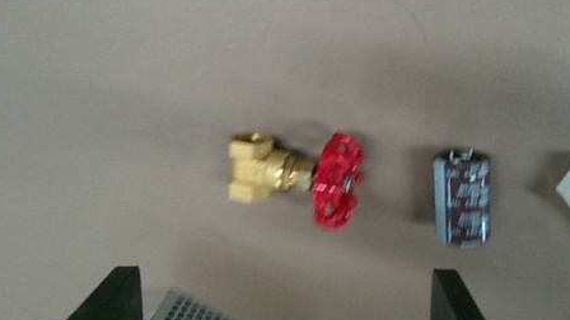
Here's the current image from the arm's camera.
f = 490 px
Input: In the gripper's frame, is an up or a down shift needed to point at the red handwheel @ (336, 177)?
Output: up
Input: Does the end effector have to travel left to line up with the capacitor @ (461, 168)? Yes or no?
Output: no
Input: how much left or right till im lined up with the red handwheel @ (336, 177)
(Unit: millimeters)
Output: right 20 millimeters
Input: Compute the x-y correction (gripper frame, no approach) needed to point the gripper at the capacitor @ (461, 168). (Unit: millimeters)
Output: right 85 millimeters; up 24 millimeters
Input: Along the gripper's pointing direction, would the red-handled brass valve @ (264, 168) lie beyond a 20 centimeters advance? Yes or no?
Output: no
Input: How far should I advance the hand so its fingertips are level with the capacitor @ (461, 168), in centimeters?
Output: ~9 centimeters
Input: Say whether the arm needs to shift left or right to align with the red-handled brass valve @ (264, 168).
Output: left
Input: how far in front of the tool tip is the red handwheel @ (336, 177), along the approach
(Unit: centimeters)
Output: ~8 centimeters
